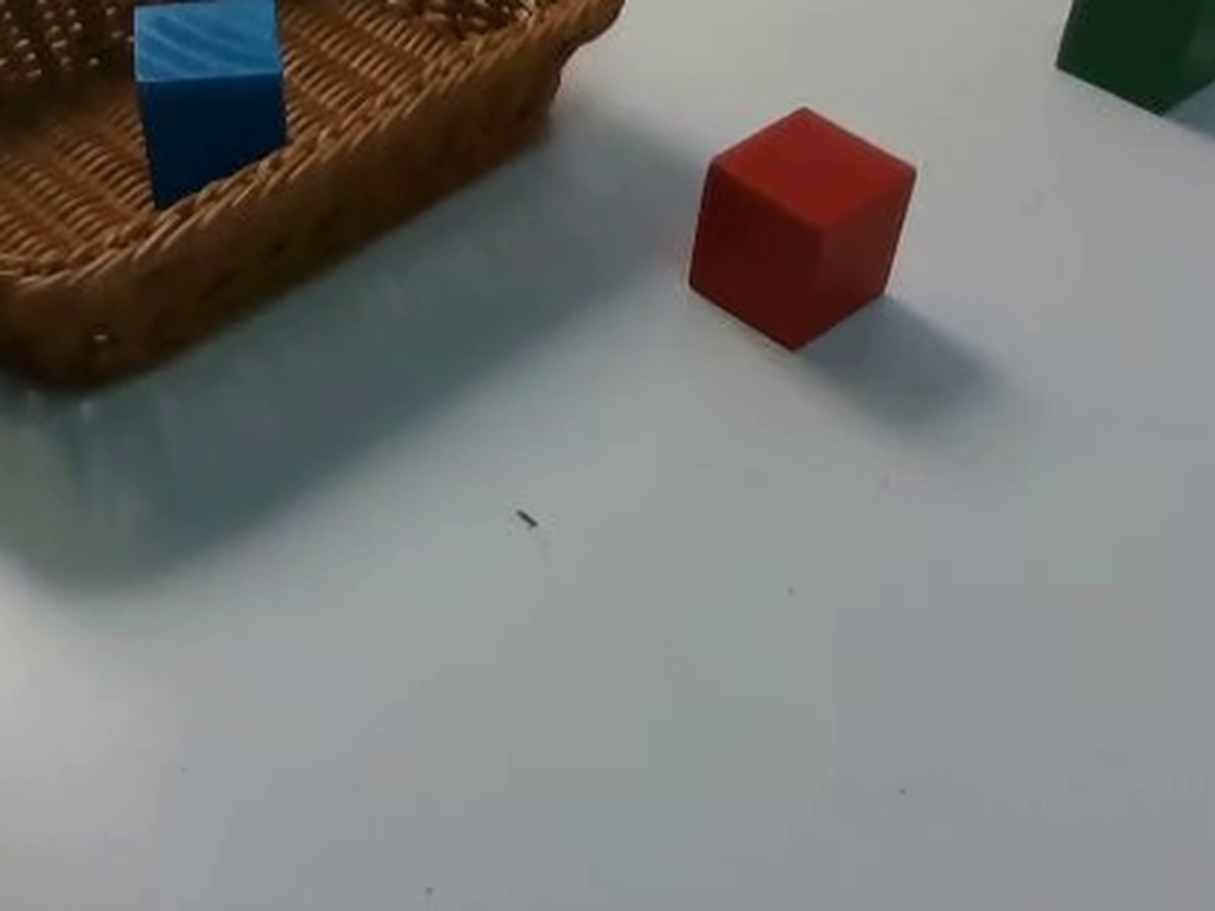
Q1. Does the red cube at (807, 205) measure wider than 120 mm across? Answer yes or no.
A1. no

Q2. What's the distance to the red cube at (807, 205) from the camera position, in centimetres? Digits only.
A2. 57.6

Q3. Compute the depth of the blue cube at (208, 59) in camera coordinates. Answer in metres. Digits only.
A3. 0.606

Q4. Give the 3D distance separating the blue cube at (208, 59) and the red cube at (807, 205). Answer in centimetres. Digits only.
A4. 20.6

